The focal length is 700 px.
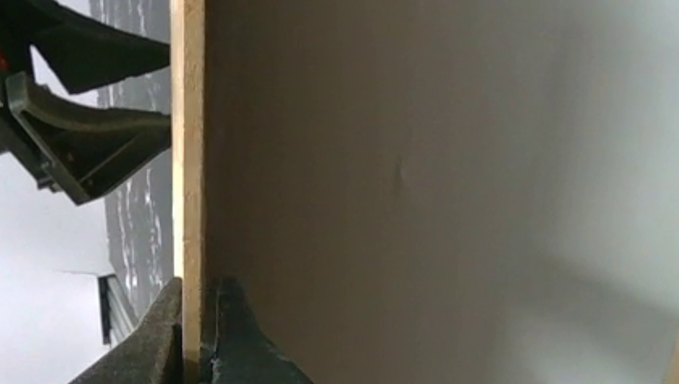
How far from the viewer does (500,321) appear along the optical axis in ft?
0.692

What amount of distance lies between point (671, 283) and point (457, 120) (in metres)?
0.072

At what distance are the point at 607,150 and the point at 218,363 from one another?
0.384ft

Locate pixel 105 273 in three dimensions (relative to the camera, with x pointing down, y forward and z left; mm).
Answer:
(106, 871, 303)

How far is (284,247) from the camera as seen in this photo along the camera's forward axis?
213 mm

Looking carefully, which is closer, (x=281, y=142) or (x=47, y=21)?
(x=281, y=142)

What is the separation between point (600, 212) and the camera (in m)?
0.177

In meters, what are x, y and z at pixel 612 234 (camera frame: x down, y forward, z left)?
(0.010, 0.175, -0.063)

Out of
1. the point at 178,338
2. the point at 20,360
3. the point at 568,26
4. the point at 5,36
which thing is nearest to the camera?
the point at 178,338

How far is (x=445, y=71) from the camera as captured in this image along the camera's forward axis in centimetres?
20.7

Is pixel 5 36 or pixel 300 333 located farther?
pixel 5 36

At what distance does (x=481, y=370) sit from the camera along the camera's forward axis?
0.715 feet

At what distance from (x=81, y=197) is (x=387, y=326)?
0.774 ft

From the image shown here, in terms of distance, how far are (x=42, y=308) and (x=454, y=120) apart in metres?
0.778

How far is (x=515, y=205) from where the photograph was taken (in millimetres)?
200

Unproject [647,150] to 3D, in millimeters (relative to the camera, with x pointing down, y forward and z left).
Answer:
(-9, 164, -67)

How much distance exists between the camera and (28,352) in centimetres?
85.2

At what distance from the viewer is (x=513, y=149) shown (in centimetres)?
19.8

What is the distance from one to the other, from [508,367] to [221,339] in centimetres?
13.0

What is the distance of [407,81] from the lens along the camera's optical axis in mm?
212

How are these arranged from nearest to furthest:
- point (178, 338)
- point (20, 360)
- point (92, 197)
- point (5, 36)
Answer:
1. point (178, 338)
2. point (5, 36)
3. point (92, 197)
4. point (20, 360)

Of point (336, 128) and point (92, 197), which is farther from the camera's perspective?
point (92, 197)
